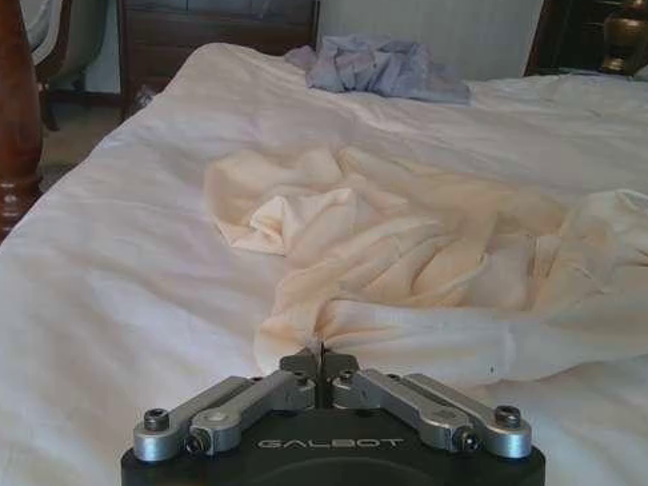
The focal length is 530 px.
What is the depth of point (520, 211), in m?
0.519
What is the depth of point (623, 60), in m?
2.426
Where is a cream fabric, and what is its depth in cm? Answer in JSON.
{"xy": [468, 279], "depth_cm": 35.6}
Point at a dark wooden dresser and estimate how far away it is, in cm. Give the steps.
Pixel: (172, 12)
Opposite edges: (119, 38), (316, 29)
Span in the image = sqrt((316 - 119)**2 + (38 - 29)**2) = 197 px
Actual span ~ 113.4 cm
Depth = focal length * actual span / span in the image = 530 * 113.4 / 197 = 305.1 cm
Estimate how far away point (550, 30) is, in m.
3.457
